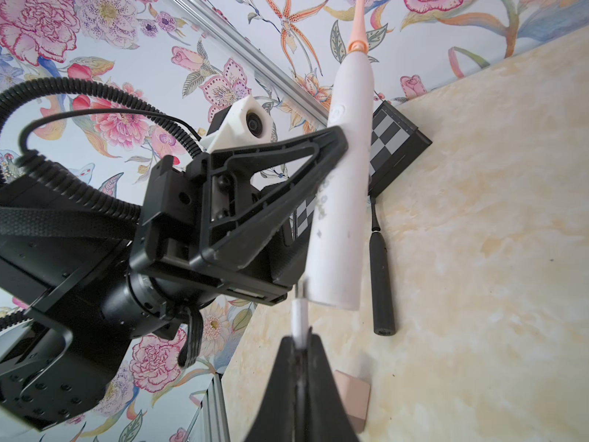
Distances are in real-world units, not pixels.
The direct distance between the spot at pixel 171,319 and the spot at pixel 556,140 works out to 37 centimeters.
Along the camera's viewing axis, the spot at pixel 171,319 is 15 centimeters out.
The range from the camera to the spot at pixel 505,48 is 34 centimeters.
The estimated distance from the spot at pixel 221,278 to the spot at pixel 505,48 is 48 centimeters.
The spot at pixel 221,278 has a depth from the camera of 12 centimeters.
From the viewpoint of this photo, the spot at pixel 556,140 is 24 centimeters away.
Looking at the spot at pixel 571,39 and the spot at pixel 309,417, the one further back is the spot at pixel 571,39.
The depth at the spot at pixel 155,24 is 57 centimeters.
